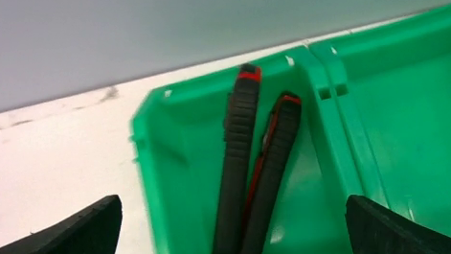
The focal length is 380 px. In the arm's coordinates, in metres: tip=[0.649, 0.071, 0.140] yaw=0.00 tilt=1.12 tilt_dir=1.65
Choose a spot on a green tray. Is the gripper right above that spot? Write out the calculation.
Green tray: pixel (147, 183)
Spot straight below the gripper: (259, 225)
Gap right in the picture ≈ -0.059 m
Gap up in the picture ≈ 0.022 m
Picture right, in the arm's axes = (cos(yaw), sin(yaw)) = (cos(0.00), sin(0.00)) = (1.000, 0.000)
Picture up, in the arm's axes = (-sin(yaw), cos(yaw)) = (0.000, 1.000)
Move = gap right * picture right + gap up * picture up = -0.059 * (1.000, 0.000) + 0.022 * (0.000, 1.000) = (-0.059, 0.022) m
Target = tip + move = (0.649, 0.071) + (-0.059, 0.022) = (0.590, 0.093) m
Distance to move = sqrt((-0.059)^2 + 0.022^2) = 0.063 m
Lined up (within 0.02 m)? 0.063 >= 0.02, so no
